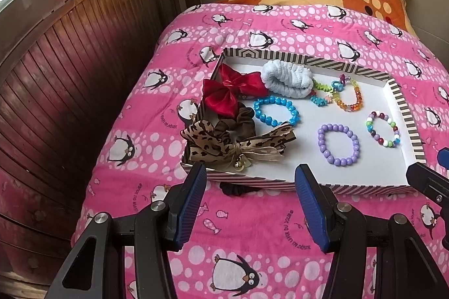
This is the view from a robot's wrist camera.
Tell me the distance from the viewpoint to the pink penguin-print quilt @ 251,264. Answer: 181 mm
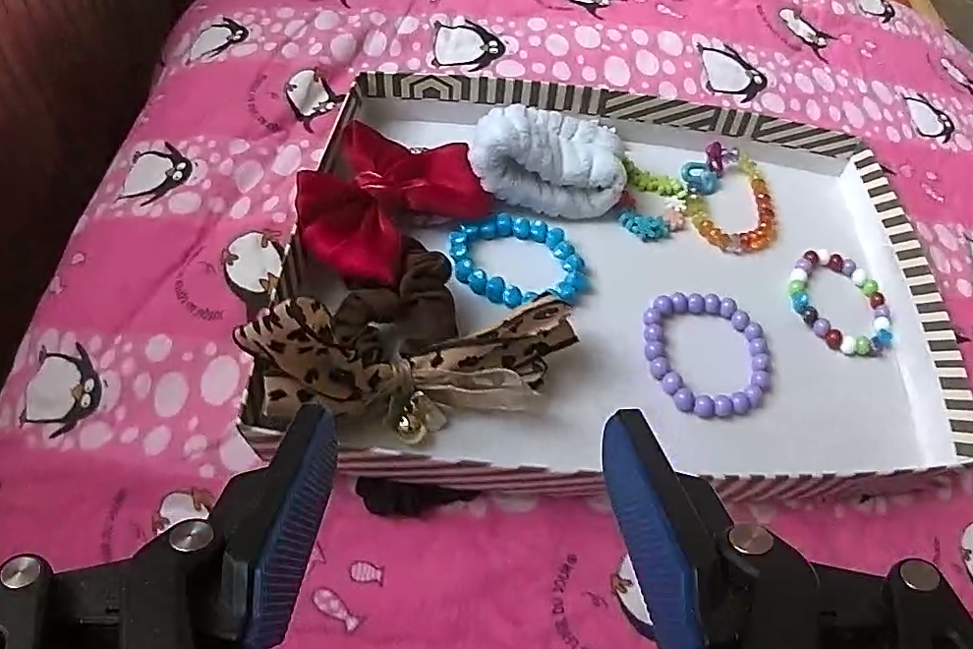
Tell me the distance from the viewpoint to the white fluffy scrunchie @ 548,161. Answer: 298 mm
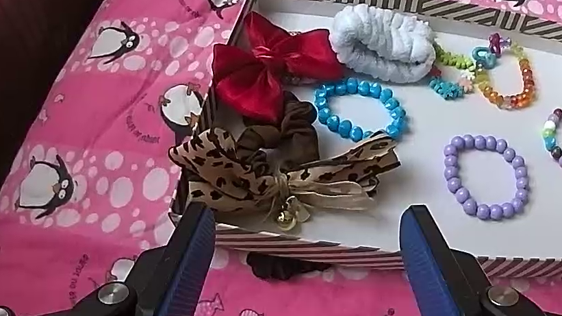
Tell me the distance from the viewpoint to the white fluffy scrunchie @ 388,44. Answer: 309 mm
